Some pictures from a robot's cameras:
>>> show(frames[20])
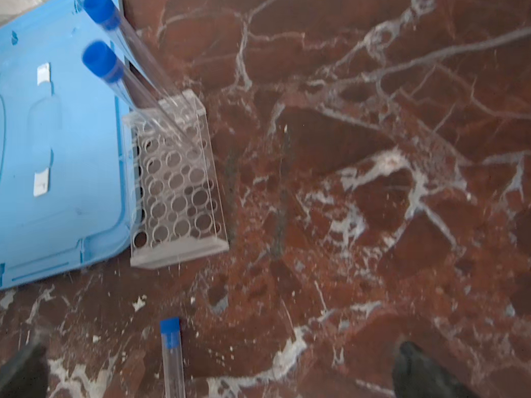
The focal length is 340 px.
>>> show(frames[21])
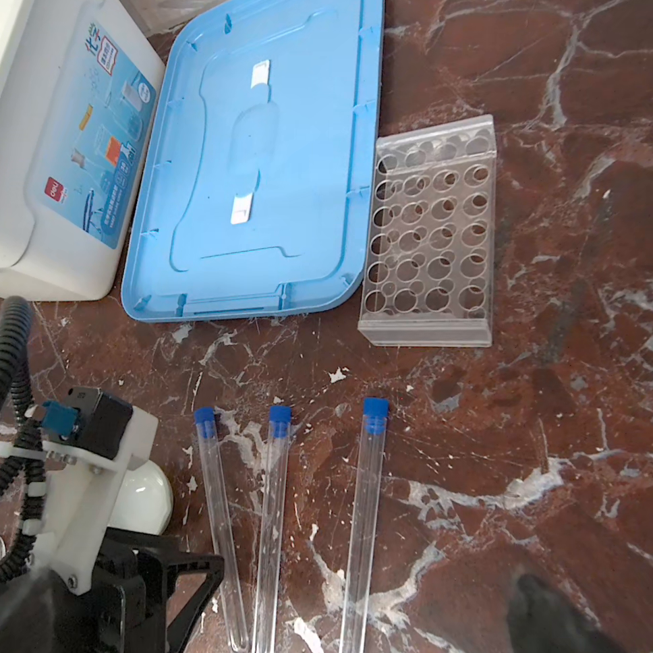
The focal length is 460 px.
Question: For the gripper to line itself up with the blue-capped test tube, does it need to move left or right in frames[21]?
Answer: left

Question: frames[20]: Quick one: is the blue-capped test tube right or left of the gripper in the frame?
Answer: left

